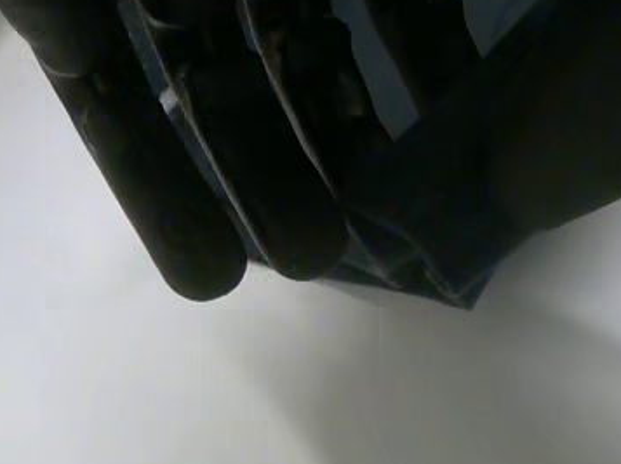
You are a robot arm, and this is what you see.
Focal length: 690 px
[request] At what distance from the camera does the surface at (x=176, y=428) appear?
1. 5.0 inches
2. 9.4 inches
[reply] 2
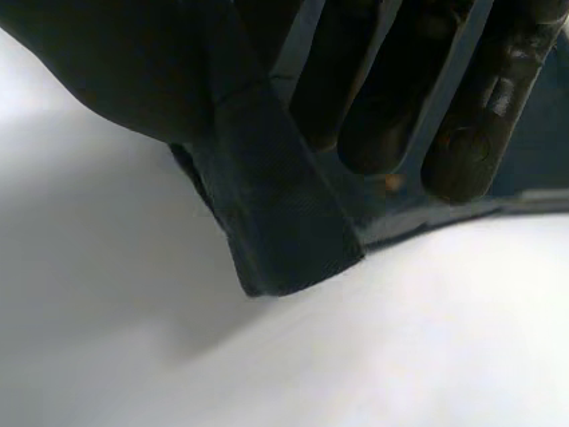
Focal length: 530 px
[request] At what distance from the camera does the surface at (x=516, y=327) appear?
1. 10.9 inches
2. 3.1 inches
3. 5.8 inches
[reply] 1
